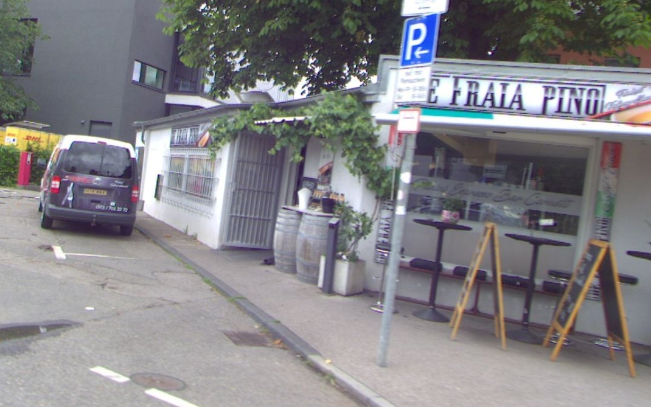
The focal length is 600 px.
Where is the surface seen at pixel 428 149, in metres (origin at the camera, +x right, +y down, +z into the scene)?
(1.80, -0.94, 11.13)

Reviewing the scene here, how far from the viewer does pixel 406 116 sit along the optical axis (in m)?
6.86

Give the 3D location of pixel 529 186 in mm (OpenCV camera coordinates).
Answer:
(2677, -227, 8464)

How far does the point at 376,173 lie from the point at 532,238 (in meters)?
2.17

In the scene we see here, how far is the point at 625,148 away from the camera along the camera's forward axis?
7.99m

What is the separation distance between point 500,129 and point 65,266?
5637 mm

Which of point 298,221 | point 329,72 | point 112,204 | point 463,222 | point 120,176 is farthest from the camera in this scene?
point 329,72

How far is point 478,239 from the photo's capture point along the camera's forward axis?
28.0ft

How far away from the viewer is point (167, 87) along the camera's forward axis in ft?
94.6

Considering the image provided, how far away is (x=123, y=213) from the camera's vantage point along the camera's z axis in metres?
10.8

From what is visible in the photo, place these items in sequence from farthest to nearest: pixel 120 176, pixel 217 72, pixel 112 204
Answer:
pixel 217 72 → pixel 120 176 → pixel 112 204

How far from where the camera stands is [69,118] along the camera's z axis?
2706cm

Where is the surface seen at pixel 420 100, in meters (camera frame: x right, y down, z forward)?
(0.78, -0.85, 5.23)

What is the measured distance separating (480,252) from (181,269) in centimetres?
417

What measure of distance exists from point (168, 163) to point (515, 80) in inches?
358

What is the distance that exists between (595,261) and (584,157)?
250 cm

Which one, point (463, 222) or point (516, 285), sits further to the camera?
point (463, 222)

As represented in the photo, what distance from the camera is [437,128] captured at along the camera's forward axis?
6.56m

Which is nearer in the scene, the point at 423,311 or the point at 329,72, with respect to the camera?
the point at 423,311

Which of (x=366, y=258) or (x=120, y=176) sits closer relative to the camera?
(x=366, y=258)

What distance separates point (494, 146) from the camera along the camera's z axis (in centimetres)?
865

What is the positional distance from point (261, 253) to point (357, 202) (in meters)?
2.82

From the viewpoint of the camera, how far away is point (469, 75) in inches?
327
